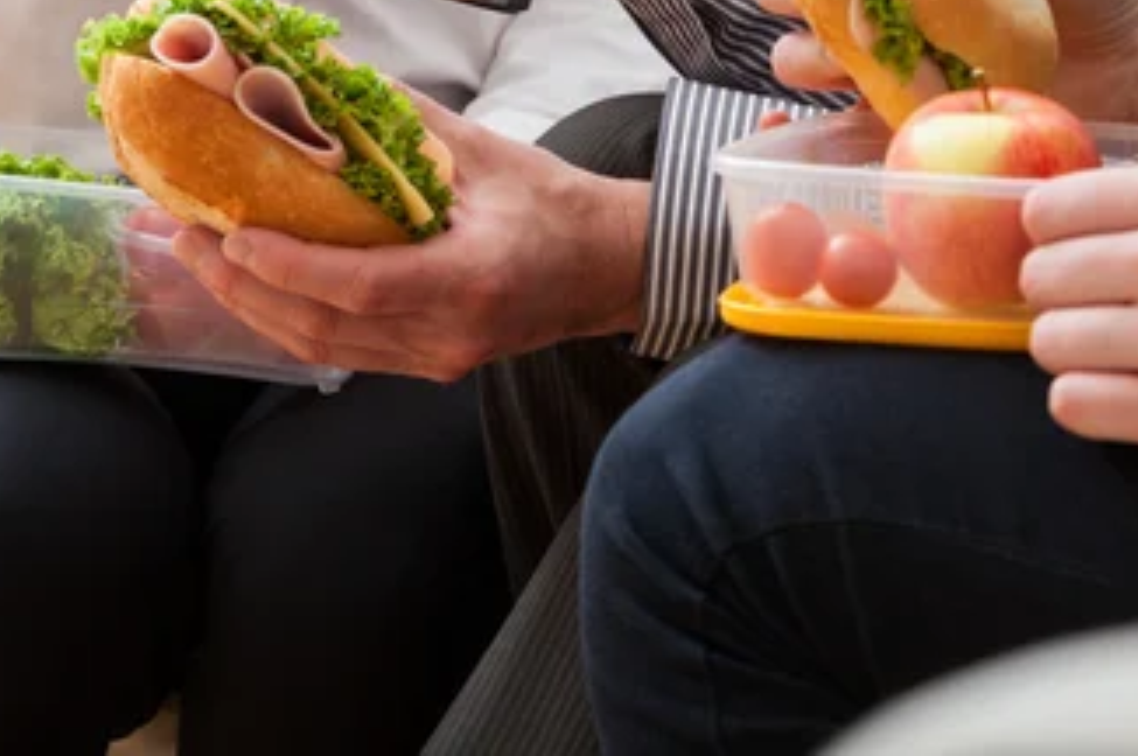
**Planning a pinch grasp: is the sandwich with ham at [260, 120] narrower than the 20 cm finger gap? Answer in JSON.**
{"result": true}

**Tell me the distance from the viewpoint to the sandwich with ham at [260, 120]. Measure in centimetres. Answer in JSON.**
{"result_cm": 151.3}

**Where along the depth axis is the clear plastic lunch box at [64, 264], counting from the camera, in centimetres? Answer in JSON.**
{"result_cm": 166.0}

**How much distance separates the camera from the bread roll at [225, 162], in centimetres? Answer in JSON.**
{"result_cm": 151.8}

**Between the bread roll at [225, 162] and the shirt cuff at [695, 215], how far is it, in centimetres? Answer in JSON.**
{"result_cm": 16.5}

